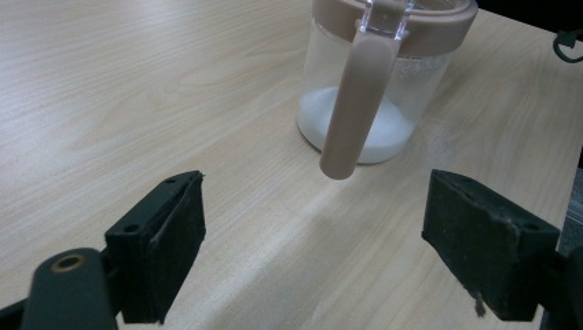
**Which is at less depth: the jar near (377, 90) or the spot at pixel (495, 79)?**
The jar near (377, 90).

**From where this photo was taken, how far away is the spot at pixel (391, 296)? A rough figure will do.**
14 cm.

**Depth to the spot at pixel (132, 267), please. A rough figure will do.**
6 cm.

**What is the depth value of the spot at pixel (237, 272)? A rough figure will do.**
14 cm.

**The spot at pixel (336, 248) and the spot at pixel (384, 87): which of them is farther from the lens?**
The spot at pixel (336, 248).

